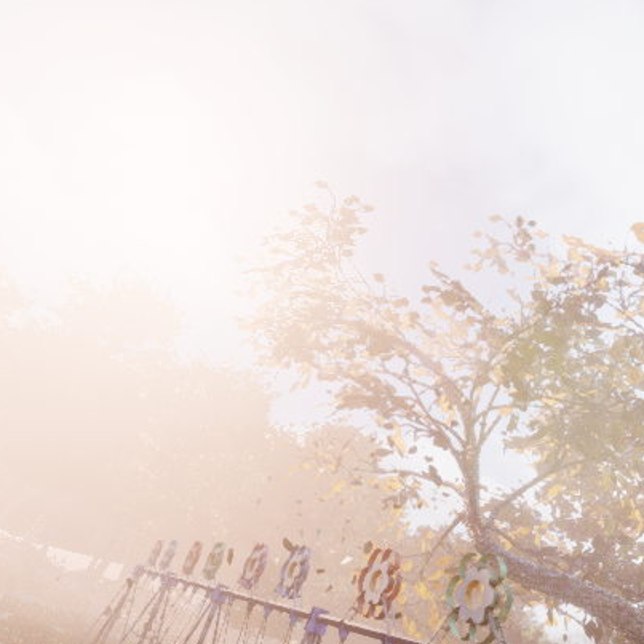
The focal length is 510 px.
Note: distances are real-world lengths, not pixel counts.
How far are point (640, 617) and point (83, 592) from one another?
73.3 m

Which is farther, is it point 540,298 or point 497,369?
point 540,298

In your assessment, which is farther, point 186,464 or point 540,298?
point 186,464

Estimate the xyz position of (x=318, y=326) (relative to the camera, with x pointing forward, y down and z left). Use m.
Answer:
(30.68, 0.26, -0.05)

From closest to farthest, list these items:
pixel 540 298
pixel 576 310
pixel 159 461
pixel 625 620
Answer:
pixel 625 620
pixel 576 310
pixel 540 298
pixel 159 461

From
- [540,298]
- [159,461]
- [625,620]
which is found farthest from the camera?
[159,461]

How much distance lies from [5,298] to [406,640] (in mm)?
76841

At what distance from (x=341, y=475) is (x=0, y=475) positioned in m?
46.8

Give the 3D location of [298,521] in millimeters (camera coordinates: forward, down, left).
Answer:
(57203, 21734, 2115)

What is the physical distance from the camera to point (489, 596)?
6.68 metres

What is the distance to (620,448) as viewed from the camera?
16197 mm

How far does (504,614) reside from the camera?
6.42 m

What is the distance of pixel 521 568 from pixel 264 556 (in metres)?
12.0

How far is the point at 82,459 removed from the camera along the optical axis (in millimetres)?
69625

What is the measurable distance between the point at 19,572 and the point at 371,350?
5898 centimetres

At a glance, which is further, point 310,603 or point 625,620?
point 310,603

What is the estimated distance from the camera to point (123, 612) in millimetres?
72781

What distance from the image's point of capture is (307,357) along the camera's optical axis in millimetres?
31087

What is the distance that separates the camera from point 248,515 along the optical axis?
203 ft

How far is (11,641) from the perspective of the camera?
30.6m

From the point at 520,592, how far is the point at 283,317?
857 inches

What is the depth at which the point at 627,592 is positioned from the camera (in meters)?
24.5

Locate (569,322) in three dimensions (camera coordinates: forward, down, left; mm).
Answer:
(23189, 1, -12014)
